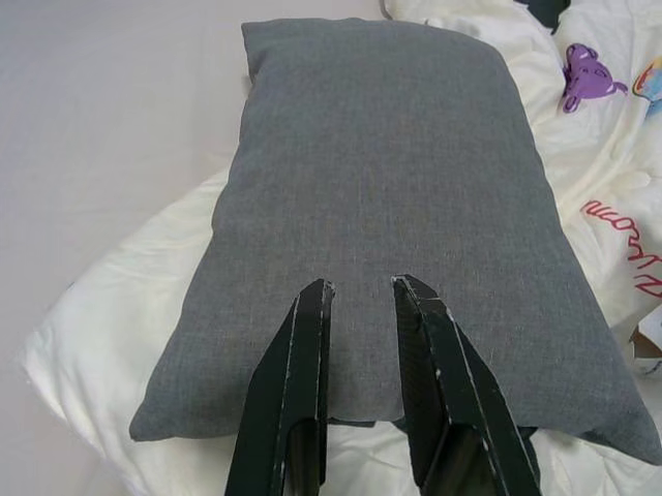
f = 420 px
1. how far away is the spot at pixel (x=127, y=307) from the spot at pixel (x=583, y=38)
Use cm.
Roughly 60.3 centimeters.
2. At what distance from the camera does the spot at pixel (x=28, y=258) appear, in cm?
Depth: 39.6 centimeters.
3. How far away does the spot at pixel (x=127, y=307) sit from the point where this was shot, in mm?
It's about 300 millimeters away.
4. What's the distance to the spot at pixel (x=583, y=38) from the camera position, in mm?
It's 532 millimeters away.
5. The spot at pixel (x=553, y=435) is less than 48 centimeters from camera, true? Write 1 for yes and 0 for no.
1
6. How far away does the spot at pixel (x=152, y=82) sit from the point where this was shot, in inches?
The depth is 21.9 inches.
